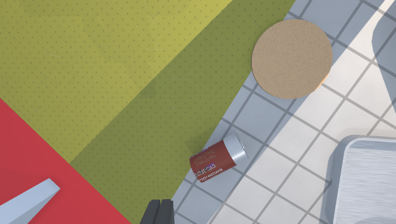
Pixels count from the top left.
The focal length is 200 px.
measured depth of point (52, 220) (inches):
52.0
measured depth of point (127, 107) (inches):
9.9
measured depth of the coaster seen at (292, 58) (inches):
8.7
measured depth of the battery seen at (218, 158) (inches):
8.5
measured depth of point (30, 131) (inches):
49.0
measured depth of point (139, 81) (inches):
9.6
